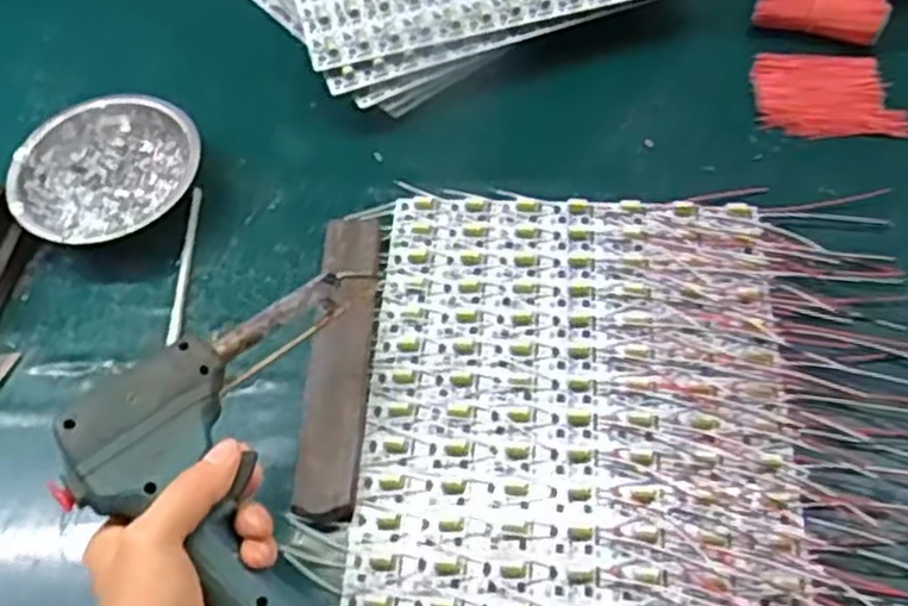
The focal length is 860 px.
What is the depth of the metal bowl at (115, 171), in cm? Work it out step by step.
Edge pixels: (7, 170), (198, 170)
True size ≈ 13.2 cm
Size in the image = 198 − 7 = 191 px
Distance = focal length × true size / size in the image = 860 × 13.2 / 191 = 59.4 cm
